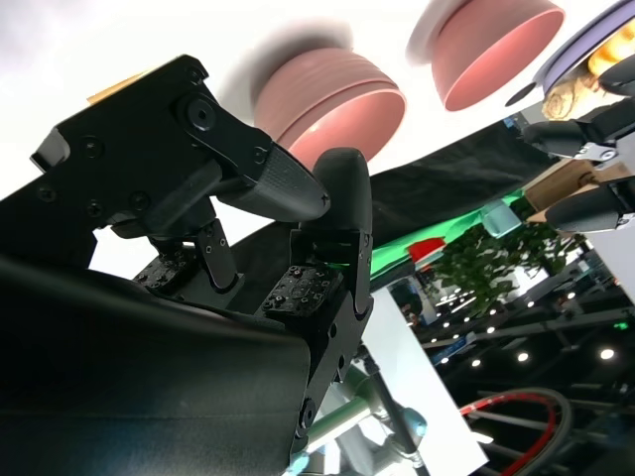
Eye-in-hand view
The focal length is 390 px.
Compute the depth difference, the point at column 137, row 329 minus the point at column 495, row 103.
around -585 millimetres
